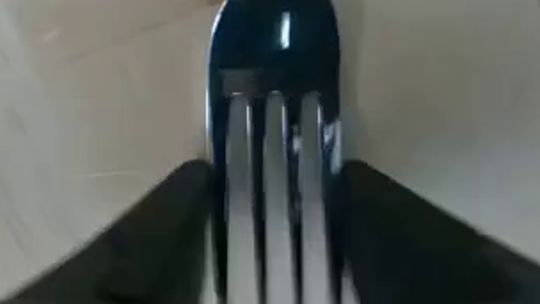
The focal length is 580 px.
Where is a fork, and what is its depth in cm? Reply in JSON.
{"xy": [274, 40], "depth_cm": 8.1}
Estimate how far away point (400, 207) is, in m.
0.08
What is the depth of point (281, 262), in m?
0.09
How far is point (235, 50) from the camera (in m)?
0.08
